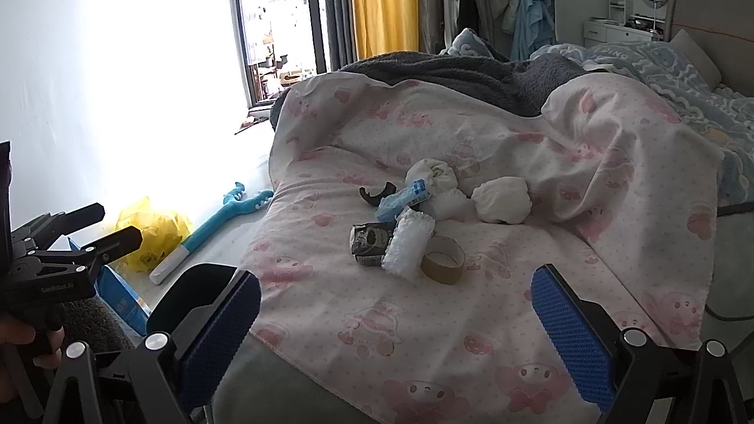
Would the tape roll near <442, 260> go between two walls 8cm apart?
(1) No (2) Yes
(2) Yes
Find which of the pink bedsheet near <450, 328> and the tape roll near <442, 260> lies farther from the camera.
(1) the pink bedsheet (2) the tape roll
(2) the tape roll
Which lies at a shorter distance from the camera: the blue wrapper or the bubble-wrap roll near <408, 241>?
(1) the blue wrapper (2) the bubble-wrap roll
(2) the bubble-wrap roll
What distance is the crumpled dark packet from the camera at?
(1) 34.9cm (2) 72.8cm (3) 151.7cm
(1) 34.9cm
